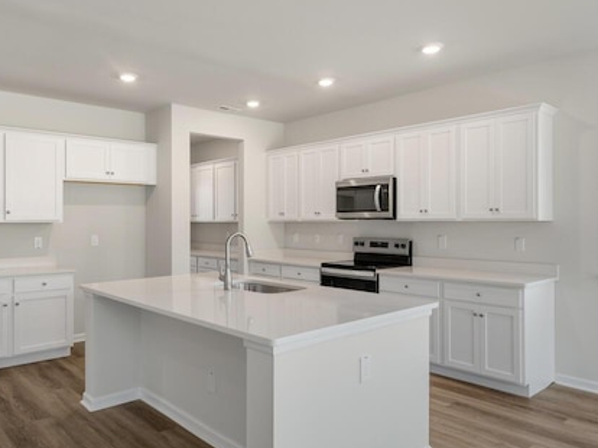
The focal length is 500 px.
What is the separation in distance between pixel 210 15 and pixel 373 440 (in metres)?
2.65

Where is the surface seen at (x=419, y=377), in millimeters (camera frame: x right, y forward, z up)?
(655, 2723, -837)

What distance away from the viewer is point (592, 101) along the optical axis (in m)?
3.89

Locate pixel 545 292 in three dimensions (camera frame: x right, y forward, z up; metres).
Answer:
(1.94, 3.98, -0.54)

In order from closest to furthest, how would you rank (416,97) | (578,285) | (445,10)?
1. (445,10)
2. (578,285)
3. (416,97)

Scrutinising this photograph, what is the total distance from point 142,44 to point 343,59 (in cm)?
157

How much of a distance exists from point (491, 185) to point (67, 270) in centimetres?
393

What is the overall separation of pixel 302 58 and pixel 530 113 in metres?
1.84

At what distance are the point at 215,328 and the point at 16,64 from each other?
3.17 meters

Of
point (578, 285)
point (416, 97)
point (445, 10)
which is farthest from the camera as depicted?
point (416, 97)

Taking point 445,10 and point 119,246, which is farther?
point 119,246

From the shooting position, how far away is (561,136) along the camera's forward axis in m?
4.04

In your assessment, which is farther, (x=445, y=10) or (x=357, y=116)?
(x=357, y=116)

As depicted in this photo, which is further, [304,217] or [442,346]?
[304,217]

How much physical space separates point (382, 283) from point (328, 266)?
0.66 meters

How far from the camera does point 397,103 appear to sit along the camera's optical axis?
5.26 m

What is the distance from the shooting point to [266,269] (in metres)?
5.79

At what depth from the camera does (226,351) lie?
2.79 meters

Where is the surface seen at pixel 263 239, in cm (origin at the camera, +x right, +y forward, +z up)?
(-46, 633, -19)

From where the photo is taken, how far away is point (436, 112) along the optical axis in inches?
193

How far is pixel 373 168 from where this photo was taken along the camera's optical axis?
504cm

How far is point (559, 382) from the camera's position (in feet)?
13.3

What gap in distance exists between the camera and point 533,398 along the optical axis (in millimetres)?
3768
